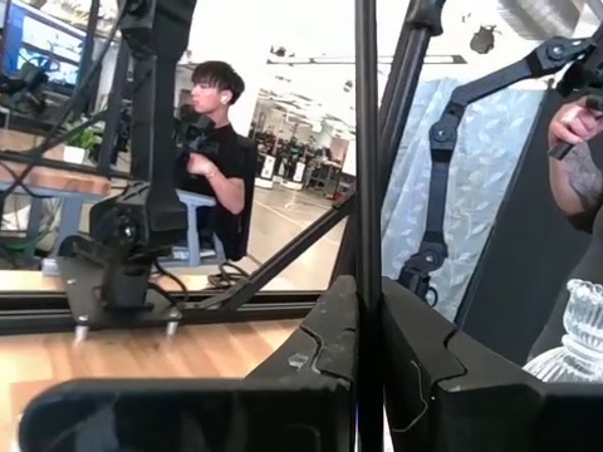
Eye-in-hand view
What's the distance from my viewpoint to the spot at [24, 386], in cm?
Maybe 38.7 cm.
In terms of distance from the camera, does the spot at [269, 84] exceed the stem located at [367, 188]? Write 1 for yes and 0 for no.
1
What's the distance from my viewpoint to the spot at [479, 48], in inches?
About 148.2 in.
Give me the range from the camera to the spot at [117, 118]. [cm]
It's about 149.8 cm away.
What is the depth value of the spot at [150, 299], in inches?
About 22.1 in.
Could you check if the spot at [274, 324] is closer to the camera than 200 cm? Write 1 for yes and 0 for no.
1
